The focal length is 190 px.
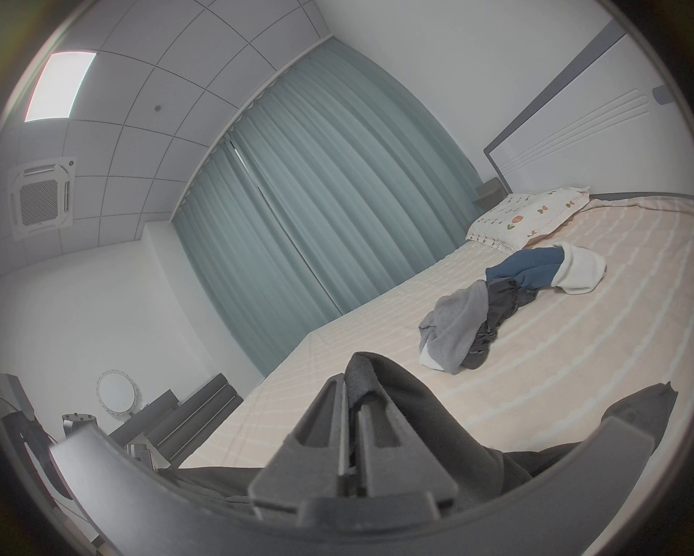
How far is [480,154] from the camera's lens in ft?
3.275

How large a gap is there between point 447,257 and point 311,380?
3.457 ft

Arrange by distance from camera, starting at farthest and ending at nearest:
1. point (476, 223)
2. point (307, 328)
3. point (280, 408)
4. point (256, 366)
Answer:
point (256, 366), point (307, 328), point (476, 223), point (280, 408)

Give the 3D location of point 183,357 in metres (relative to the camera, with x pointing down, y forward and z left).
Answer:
(1.036, 1.858, 2.141)

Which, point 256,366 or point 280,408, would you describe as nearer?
point 280,408

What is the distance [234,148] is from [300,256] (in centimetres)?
152.9

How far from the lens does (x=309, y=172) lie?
155.4 centimetres

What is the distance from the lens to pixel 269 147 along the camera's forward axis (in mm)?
1583

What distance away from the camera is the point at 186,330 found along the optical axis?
1946mm

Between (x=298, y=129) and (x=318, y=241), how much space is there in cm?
112.3

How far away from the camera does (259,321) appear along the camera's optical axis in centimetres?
212.0

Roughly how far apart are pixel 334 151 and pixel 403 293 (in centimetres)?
134.0

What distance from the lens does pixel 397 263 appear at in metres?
1.553

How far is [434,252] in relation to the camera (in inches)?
57.27

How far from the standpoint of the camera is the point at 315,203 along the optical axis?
5.291 ft

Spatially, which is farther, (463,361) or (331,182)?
(331,182)

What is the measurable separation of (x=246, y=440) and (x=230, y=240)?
2.032 metres

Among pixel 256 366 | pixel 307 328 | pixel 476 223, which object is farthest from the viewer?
pixel 256 366

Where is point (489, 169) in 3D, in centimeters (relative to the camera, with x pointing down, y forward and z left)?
(-78.1, 101.4, -102.9)

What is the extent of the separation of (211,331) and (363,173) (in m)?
2.563

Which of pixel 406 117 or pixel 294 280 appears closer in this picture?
pixel 406 117

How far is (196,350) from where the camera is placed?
6.519ft

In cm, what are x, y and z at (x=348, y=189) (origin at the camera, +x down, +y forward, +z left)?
(-76.1, 151.3, -1.8)
